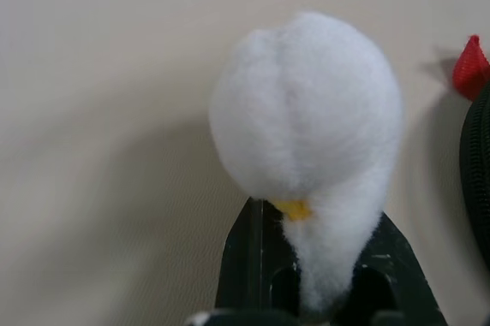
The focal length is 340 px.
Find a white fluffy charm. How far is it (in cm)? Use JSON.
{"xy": [305, 109], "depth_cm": 5.7}
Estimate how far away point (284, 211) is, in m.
0.063
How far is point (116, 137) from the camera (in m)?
0.113
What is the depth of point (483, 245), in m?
0.111
